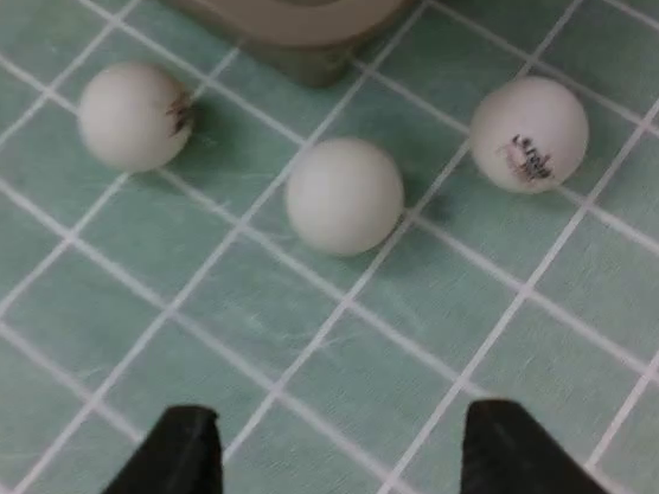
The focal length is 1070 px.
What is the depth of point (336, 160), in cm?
30.5
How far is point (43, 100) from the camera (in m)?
0.337
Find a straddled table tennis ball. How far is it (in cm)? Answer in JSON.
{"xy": [134, 101], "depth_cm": 31.6}
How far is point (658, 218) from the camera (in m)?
0.309
